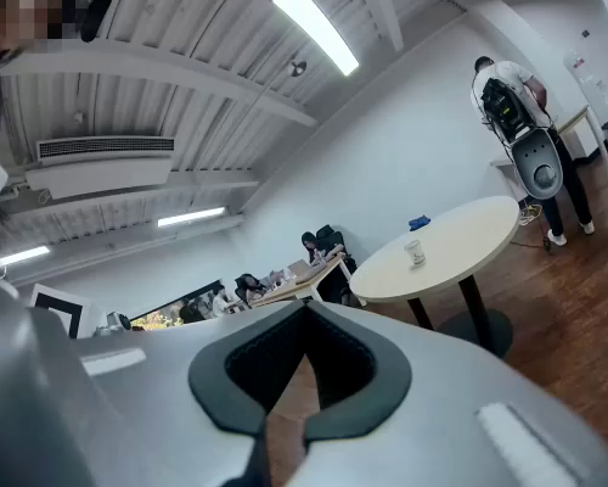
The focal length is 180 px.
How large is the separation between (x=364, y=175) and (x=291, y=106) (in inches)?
51.79

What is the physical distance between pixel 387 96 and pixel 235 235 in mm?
4109

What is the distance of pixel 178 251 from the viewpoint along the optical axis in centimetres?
337.4

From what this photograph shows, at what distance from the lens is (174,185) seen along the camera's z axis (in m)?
2.052

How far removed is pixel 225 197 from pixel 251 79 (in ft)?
8.734

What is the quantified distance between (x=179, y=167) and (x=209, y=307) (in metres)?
2.775

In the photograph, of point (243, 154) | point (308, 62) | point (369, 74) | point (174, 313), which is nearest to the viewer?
point (308, 62)

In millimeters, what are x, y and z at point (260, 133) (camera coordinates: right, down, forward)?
(-659, -1616, 2367)

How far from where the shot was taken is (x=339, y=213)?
2671 millimetres

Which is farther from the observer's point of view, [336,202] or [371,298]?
[336,202]

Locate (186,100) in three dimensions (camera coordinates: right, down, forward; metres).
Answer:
(-1.195, -1.365, 1.291)

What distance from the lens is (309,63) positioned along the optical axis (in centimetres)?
149.3

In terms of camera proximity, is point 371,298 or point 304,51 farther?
point 304,51

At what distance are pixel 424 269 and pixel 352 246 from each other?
214.9 cm

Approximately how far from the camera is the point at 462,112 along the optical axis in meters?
1.350

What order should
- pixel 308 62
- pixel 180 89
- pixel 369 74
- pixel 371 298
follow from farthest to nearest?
pixel 369 74, pixel 308 62, pixel 180 89, pixel 371 298

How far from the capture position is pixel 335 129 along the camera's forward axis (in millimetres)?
2265

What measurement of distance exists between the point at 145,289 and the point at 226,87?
3.538 metres

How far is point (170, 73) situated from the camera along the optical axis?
814mm

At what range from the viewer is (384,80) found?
1.666m

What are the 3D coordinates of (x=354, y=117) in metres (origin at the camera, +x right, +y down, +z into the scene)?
(0.691, -1.694, 2.061)

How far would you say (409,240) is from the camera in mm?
1045
